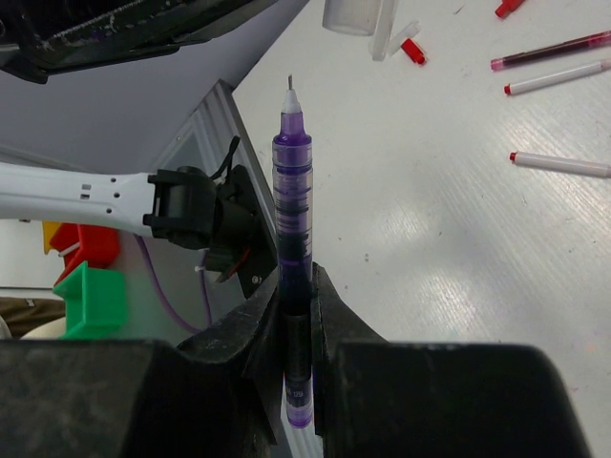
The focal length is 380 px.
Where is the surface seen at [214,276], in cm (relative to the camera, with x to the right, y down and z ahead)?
(-14.7, 7.3, 55.9)

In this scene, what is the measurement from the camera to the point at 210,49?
1.995ft

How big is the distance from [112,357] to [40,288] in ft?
8.687

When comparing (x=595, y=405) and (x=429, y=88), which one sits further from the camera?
(x=429, y=88)

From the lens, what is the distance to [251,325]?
0.085 meters

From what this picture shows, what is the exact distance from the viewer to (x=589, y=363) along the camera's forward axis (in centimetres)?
27.3

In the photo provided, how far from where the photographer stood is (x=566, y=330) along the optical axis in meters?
0.286

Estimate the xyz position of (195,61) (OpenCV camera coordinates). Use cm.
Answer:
(-19.4, -27.4, 61.7)

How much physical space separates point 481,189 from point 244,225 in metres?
0.290

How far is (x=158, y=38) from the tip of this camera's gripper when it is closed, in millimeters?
93

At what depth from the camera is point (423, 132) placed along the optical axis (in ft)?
1.300

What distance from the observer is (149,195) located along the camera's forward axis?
408 mm

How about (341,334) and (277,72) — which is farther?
(277,72)

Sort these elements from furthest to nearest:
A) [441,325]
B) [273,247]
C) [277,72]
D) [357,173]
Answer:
1. [277,72]
2. [273,247]
3. [357,173]
4. [441,325]

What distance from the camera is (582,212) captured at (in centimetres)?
29.3

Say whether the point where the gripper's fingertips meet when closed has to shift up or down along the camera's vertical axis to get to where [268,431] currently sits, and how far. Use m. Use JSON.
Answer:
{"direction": "down", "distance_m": 0.021}

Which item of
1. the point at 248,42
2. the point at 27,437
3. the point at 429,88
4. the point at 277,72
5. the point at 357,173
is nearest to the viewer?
the point at 27,437

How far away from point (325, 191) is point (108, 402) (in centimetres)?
44.1

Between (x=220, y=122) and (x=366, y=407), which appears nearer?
(x=366, y=407)

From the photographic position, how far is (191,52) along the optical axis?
1.973ft

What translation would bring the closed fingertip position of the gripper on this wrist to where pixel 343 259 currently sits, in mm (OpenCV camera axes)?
(40, 18, 281)

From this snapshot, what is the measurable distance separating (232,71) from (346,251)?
415 millimetres

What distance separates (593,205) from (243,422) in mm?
328

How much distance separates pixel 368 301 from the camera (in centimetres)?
39.8

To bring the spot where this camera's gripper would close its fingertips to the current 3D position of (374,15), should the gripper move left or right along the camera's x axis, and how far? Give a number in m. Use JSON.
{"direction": "right", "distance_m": 0.018}

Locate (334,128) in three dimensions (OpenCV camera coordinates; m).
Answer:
(0.028, -0.125, 0.476)

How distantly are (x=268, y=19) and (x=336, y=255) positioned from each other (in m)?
0.413
